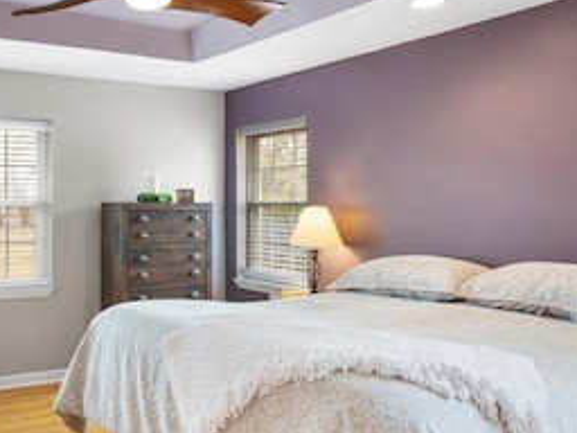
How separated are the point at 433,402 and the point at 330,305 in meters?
1.62

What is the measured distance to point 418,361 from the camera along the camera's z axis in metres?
2.10

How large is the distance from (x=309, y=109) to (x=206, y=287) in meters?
1.55

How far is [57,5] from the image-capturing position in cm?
273

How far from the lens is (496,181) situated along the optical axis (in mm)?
3952

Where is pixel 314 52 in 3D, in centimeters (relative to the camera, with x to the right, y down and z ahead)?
(14, -107, 449)

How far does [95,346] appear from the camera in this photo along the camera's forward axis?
304 centimetres

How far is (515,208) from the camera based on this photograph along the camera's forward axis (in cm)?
387

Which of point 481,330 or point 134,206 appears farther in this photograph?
point 134,206

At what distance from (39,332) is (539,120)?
352cm

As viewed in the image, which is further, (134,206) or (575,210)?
(134,206)

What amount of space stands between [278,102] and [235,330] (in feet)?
10.3

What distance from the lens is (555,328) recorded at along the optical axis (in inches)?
118

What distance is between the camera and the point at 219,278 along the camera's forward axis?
5798mm

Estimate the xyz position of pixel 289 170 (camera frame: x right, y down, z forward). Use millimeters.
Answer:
(-27, -365, 5379)

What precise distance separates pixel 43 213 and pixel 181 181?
1188mm

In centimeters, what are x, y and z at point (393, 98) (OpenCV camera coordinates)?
(62, -75, 447)

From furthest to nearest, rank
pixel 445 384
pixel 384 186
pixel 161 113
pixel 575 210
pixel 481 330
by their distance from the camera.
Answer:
1. pixel 161 113
2. pixel 384 186
3. pixel 575 210
4. pixel 481 330
5. pixel 445 384

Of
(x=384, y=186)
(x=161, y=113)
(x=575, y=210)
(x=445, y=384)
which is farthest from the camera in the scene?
(x=161, y=113)

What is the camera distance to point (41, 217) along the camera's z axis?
4.86 metres

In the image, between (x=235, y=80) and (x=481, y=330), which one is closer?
(x=481, y=330)

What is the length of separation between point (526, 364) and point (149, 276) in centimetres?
312

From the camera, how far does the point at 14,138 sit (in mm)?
4699
